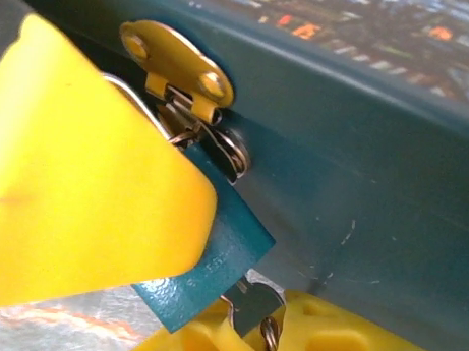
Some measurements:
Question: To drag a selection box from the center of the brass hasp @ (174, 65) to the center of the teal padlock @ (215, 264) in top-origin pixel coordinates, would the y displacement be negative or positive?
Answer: positive

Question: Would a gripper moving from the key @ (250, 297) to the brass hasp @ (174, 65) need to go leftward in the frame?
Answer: yes

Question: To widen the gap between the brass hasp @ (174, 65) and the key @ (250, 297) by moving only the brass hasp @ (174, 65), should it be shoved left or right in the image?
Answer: left

